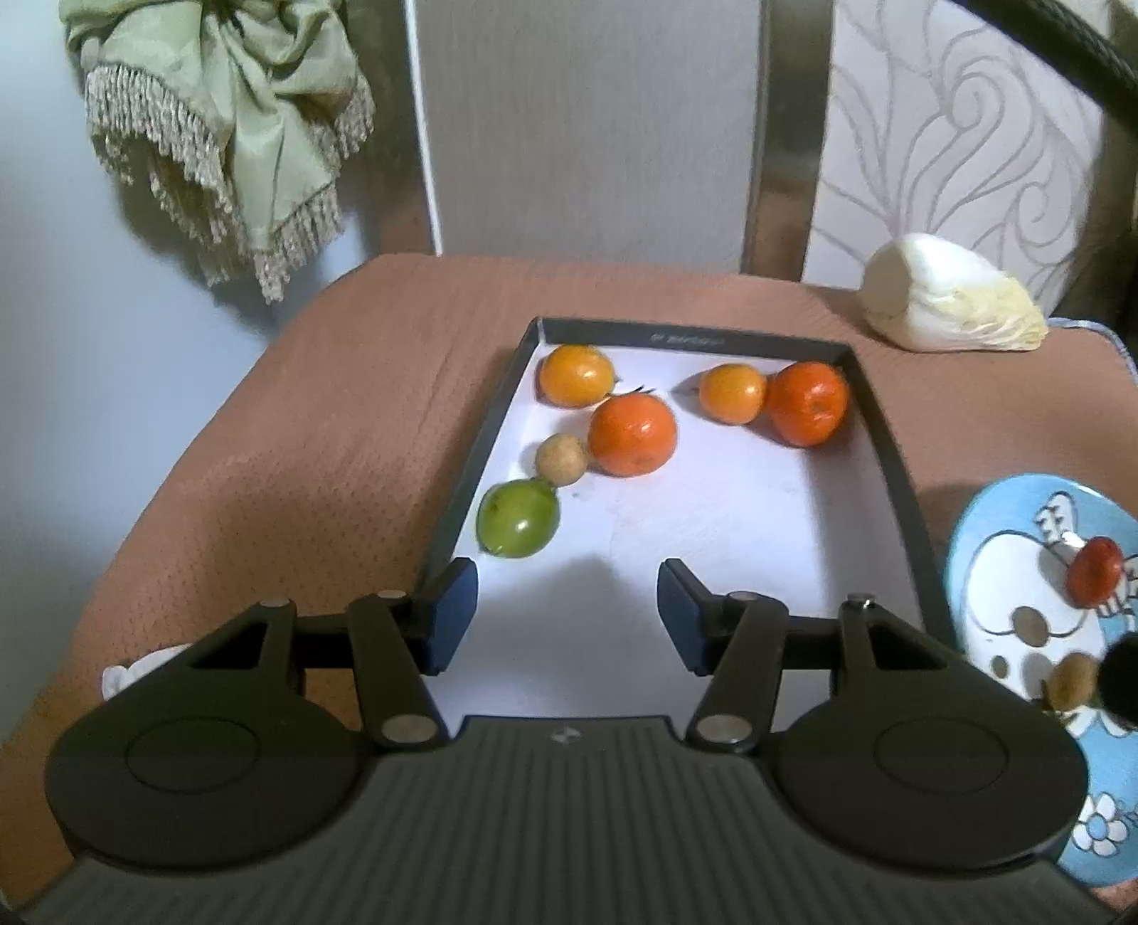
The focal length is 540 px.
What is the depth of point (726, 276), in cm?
40.2
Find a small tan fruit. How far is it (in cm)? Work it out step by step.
Pixel: (563, 458)
Opposite edges: (534, 468), (586, 451)
Span in pixels = √((586 - 534)² + (468 - 451)²) = 55 px
Actual span ≈ 2.4 cm
Distance from the camera = focal length · actual span / span in pixels = 540 · 2.4 / 55 = 23.6 cm
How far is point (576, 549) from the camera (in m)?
0.212
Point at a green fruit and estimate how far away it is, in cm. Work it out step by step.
Pixel: (518, 518)
Opposite edges: (475, 519), (559, 519)
Span in pixels = 559 - 475 = 84 px
Actual span ≈ 3.2 cm
Distance from the camera = focal length · actual span / span in pixels = 540 · 3.2 / 84 = 20.6 cm
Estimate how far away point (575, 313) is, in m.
0.358
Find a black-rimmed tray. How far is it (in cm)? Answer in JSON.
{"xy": [892, 455], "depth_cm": 19.7}
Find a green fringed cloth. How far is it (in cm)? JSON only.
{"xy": [226, 122], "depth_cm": 24.6}
